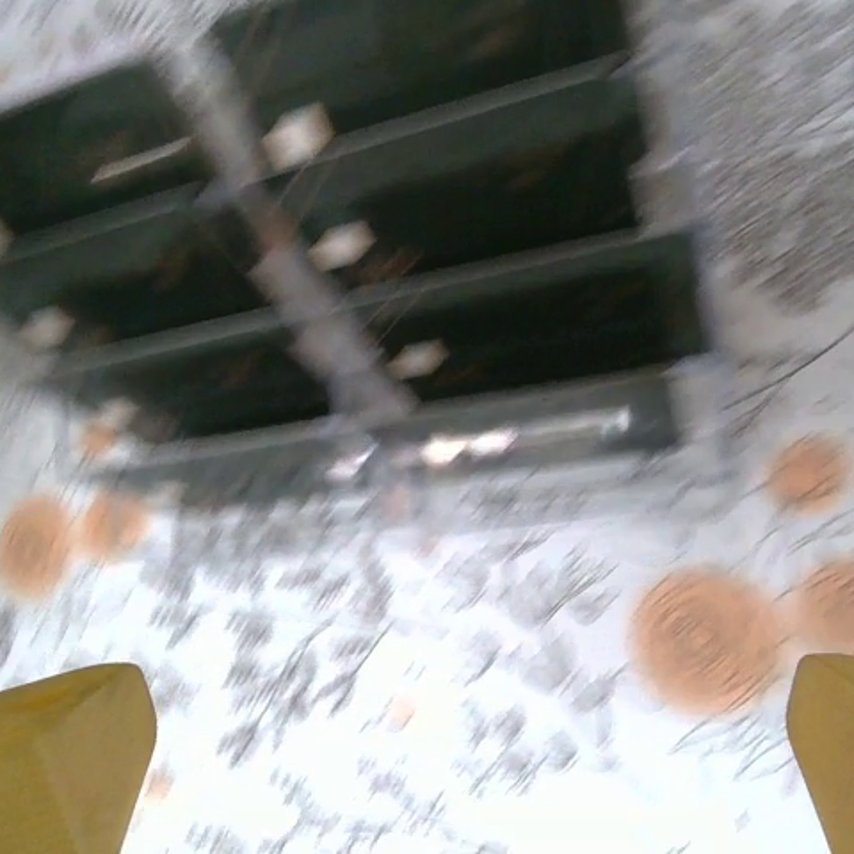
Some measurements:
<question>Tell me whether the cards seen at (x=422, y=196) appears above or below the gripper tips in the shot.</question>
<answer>In the shot, the cards seen at (x=422, y=196) is above the gripper tips.</answer>
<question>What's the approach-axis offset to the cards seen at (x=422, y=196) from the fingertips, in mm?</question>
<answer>Ignoring sideways offset, the cards seen at (x=422, y=196) is ahead of the fingertips along the gripper's axis by 100 mm.</answer>
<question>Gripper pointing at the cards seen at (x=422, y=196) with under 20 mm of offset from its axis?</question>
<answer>No.</answer>
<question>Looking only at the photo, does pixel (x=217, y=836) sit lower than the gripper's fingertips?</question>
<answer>Yes.</answer>
